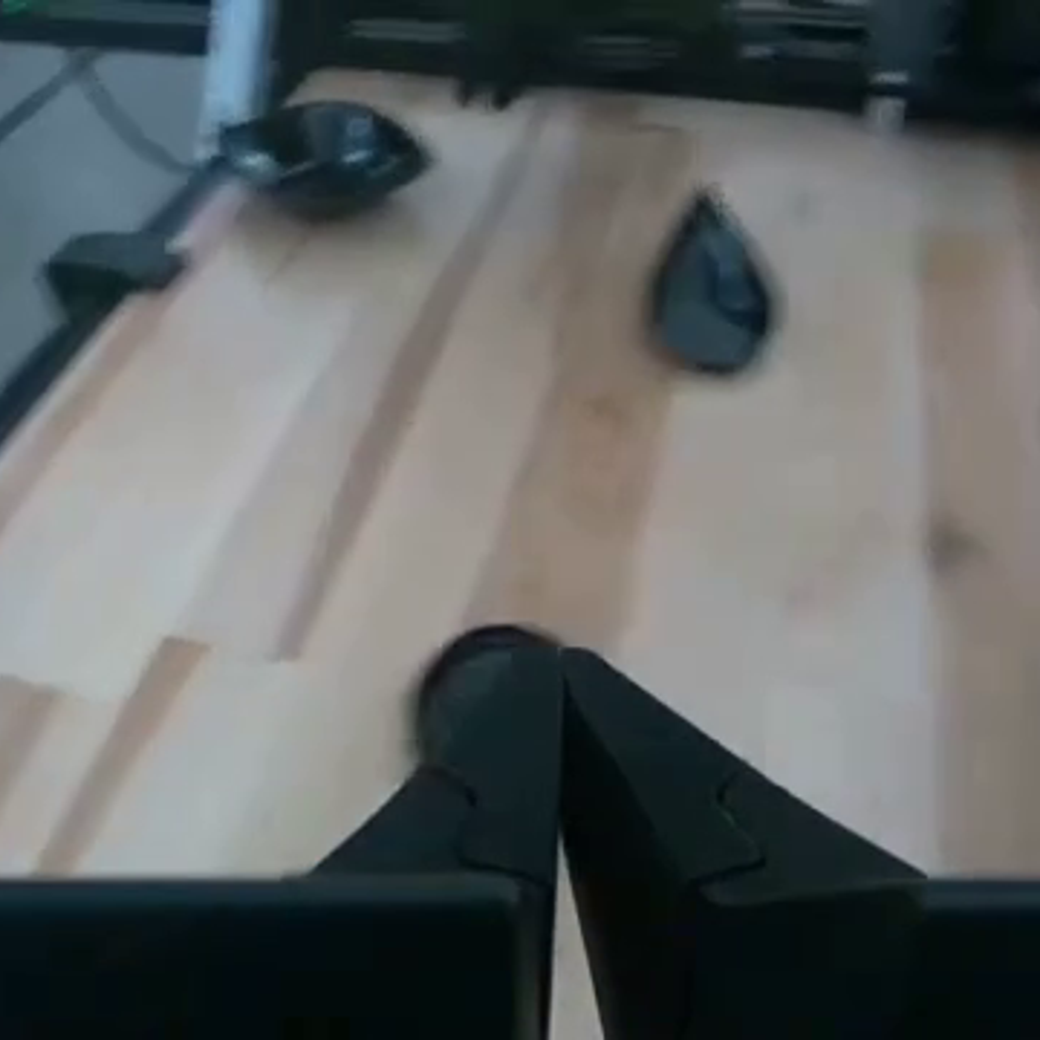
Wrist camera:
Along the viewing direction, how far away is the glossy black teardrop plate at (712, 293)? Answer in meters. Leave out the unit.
0.367

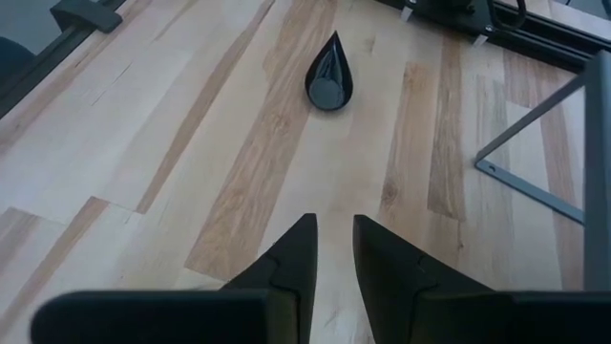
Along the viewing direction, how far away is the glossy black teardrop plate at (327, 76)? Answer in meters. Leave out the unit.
0.322

